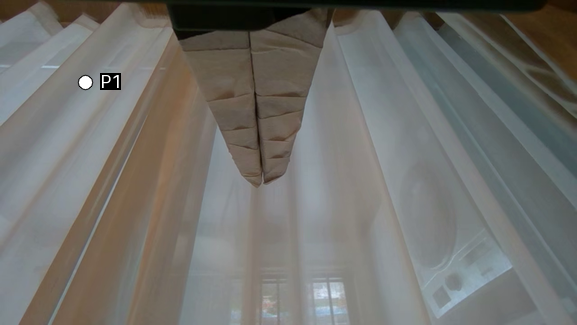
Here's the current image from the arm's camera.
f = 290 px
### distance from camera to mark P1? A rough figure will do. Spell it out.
Seventy-one centimetres

